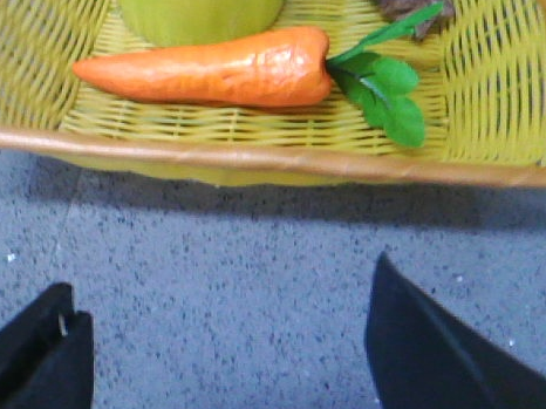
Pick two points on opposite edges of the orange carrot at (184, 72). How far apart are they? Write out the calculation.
Physical size ≈ 13.2 cm
Edges: (83, 79), (325, 64)
Apparent size = sqrt((325 - 83)^2 + (79 - 64)^2) = 242 px
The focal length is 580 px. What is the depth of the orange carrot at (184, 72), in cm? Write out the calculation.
Depth = focal length * physical size / apparent size = 580 * 13.2 / 242 = 31.6 cm
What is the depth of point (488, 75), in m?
0.306
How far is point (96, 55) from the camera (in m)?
0.350
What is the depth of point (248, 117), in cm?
32.0
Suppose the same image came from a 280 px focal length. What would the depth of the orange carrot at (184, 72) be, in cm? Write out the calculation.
Depth = focal length * physical size / apparent size = 280 * 13.2 / 242 = 15.3 cm
